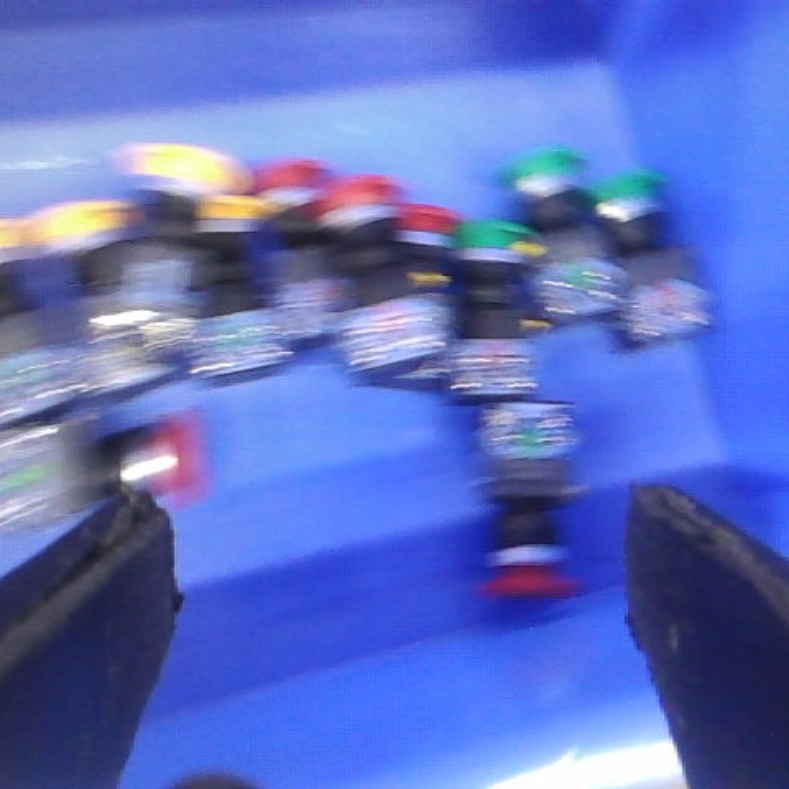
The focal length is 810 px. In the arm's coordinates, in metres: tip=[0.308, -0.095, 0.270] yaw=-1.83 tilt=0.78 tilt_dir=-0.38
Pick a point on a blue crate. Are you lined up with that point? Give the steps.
Blue crate: pixel (788, 247)
Where the gripper would land, going straight down: (303, 671)
Gap right in the image: about 0.168 m
Gap up in the image: about 0.151 m
Image right, in the arm's axes = (cos(yaw), sin(yaw)) = (cos(-1.83), sin(-1.83)) = (-0.256, -0.967)
Image up, in the arm's axes = (-sin(yaw), cos(yaw)) = (0.967, -0.256)
Move = gap right * image right + gap up * image up = 0.168 * (-0.256, -0.967) + 0.151 * (0.967, -0.256) = (0.103, -0.201) m
Target = tip + move = (0.308, -0.095) + (0.103, -0.201) = (0.411, -0.296) m
Length of the move = sqrt(0.103^2 + (-0.201)^2) = 0.226 m
Lined up (within 0.02 m)? 0.226 >= 0.02, so no
